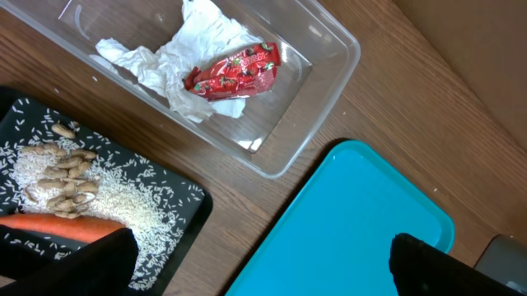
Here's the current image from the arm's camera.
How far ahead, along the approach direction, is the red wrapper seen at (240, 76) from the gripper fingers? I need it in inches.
Roughly 9.5 inches ahead of the tips.

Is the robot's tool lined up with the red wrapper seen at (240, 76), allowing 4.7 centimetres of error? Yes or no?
yes

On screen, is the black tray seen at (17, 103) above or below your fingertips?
The black tray seen at (17, 103) appears above the fingertips in the picture.

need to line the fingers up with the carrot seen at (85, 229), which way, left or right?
Left.

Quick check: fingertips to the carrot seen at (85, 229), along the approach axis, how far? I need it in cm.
The carrot seen at (85, 229) is 17.3 centimetres ahead.

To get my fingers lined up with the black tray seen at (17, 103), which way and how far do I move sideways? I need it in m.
Around 0.283 metres left.

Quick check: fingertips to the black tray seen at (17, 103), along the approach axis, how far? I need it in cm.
22.3 centimetres in the pointing direction.

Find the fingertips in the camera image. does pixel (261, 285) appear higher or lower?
Pixel (261, 285) is lower in the camera image.

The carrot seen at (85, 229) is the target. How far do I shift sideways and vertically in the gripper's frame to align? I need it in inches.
It's 8.6 inches left and 6.2 inches down in the gripper's frame.

